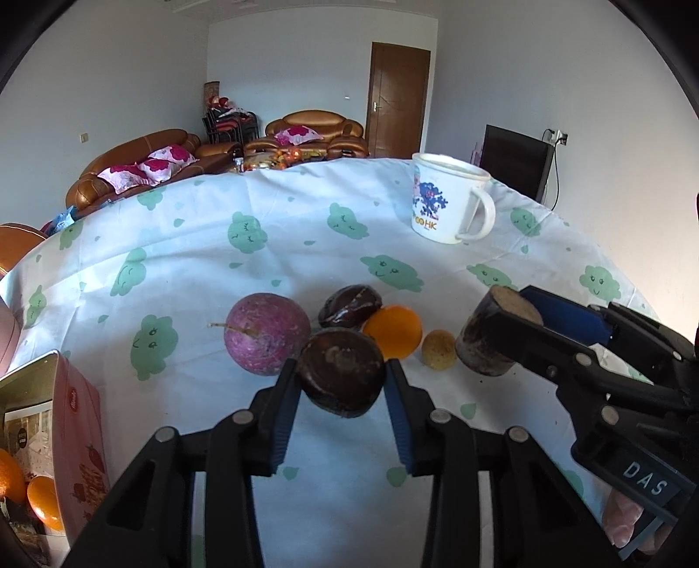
<question>From the camera's point of view, is the purple fruit seen at x=266, y=333 or the small tan fruit seen at x=439, y=349 farther away?</question>
<answer>the small tan fruit</answer>
<question>From the camera's point of view, is the spot at pixel x=264, y=329 or the dark round fruit seen at x=342, y=376 farther away?</question>
<answer>the spot at pixel x=264, y=329</answer>
<question>From the camera's point of view, is the orange fruit seen at x=394, y=330 or the spot at pixel x=510, y=233 farther away?</question>
<answer>the spot at pixel x=510, y=233</answer>
<question>From the camera's point of view, is the spot at pixel x=227, y=154 or the spot at pixel x=386, y=495 farther away?</question>
<answer>the spot at pixel x=227, y=154</answer>
<question>From the camera's point of view, is the spot at pixel x=247, y=183 or the spot at pixel x=116, y=338 farther away?</question>
<answer>the spot at pixel x=247, y=183</answer>
<question>Find the depth of the spot at pixel x=363, y=209.</question>
<answer>337mm</answer>
<question>Can you measure the small tan fruit seen at x=439, y=349 to the orange fruit seen at x=394, y=330?</question>
<answer>34mm</answer>
